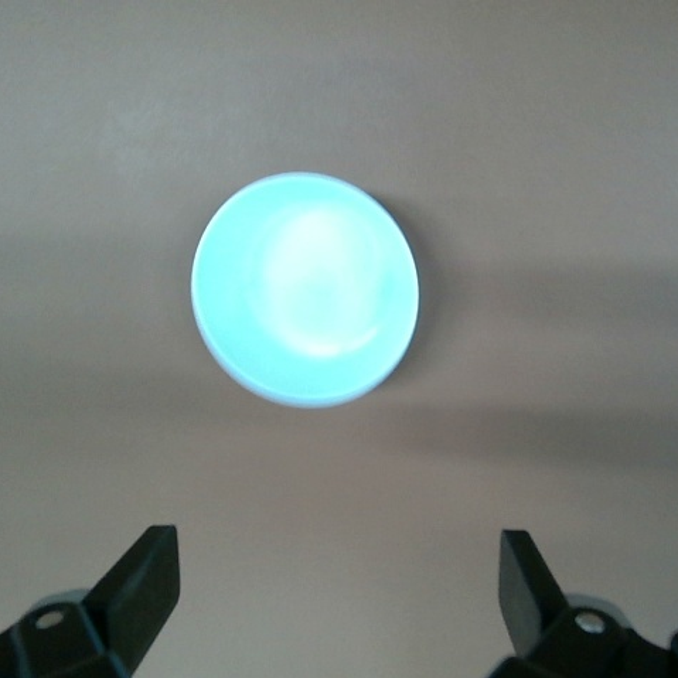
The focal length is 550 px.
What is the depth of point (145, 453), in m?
0.366
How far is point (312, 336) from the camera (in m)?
0.329
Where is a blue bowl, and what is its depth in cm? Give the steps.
Position in the image: (306, 275)
Edges: (305, 173), (305, 406)
Apparent size = 406 − 173 = 233 px
Real size ≈ 12.3 cm
Distance = focal length × real size / apparent size = 550 × 12.3 / 233 = 29.0 cm
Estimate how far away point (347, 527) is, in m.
0.364
